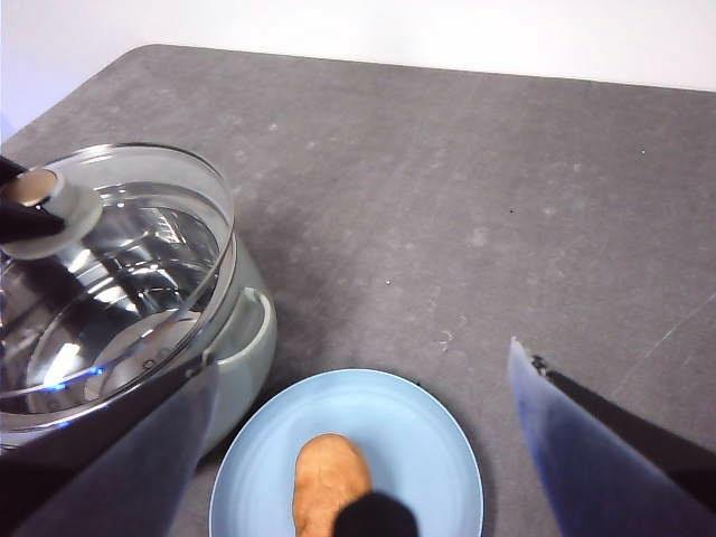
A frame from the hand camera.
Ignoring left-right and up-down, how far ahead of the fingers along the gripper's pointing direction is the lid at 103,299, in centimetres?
33.1
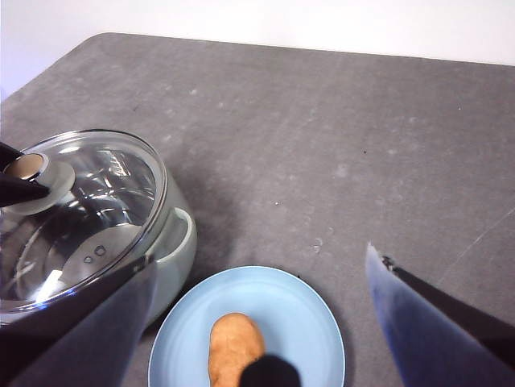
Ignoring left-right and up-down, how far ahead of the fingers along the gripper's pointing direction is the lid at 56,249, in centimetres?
30.4
